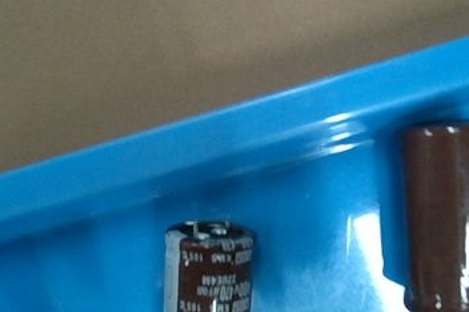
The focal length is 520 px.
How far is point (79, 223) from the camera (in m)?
0.186
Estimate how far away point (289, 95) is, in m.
0.147
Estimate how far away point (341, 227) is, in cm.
18.3
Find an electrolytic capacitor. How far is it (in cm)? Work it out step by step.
Location: (209, 302)
Edges: (163, 299), (250, 302)
Apparent size = √((250 − 163)² + (302 − 299)²) = 87 px
Real size ≈ 2.7 cm
Distance = focal length × real size / apparent size = 520 × 2.7 / 87 = 16.1 cm
